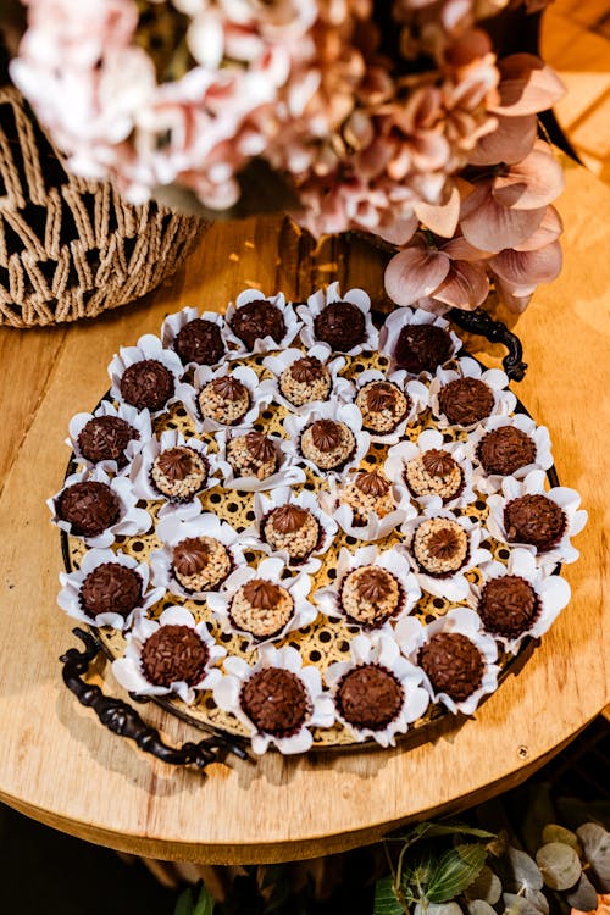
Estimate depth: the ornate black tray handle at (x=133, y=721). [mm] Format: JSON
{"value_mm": 548}
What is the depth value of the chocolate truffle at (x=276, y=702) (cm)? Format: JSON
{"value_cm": 54.6}
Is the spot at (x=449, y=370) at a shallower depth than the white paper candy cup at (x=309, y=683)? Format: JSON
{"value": false}
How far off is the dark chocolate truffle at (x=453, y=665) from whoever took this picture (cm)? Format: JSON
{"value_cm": 55.7}
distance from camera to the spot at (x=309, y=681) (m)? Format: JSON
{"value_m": 0.561}
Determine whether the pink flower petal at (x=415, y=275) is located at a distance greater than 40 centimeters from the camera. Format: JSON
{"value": true}
